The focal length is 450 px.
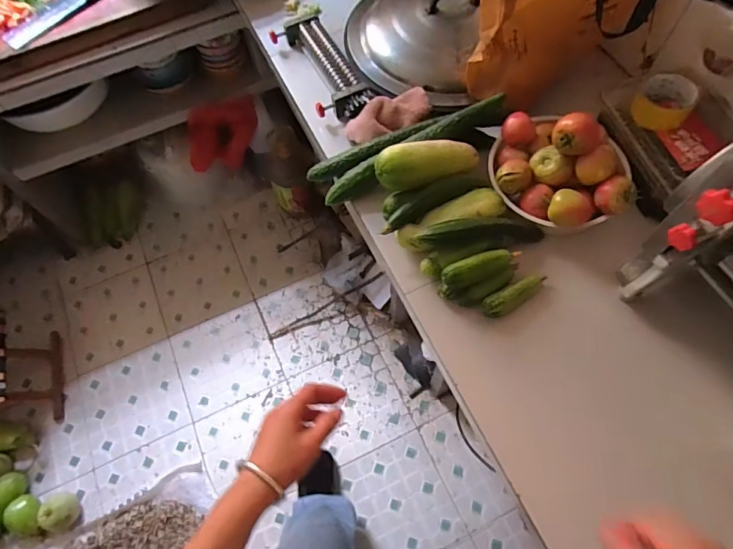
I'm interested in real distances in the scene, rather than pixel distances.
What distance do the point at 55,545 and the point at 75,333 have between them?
2.079 feet

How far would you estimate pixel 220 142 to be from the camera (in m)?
1.492

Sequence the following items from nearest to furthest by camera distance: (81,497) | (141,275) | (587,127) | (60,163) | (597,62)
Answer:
(587,127) → (597,62) → (81,497) → (60,163) → (141,275)

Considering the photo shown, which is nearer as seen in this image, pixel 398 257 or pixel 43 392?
pixel 398 257

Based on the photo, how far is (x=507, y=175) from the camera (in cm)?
71.1

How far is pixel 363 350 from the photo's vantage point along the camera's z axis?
4.790 ft

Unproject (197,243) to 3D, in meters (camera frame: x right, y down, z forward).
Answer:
(-0.616, -0.114, 1.648)

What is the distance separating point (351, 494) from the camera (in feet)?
4.183

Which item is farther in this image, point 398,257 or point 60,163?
point 60,163

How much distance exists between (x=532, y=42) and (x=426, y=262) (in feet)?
1.274

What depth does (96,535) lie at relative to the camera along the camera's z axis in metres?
1.222

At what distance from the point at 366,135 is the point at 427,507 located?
101.2 centimetres

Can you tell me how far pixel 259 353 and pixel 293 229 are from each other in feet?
1.502

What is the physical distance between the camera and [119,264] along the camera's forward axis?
1647mm

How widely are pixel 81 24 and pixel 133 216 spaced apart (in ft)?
2.625

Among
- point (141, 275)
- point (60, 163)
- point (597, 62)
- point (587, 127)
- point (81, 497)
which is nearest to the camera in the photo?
point (587, 127)

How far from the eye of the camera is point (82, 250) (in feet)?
5.395

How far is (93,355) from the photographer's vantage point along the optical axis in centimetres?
145.5

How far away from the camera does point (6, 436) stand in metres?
1.331

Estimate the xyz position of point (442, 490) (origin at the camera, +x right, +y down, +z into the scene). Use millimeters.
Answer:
(213, 606, 1271)

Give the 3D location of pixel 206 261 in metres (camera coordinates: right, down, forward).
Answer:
(-0.569, -0.046, 1.614)

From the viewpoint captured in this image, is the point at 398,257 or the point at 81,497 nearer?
the point at 398,257

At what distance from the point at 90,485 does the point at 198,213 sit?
94.4cm
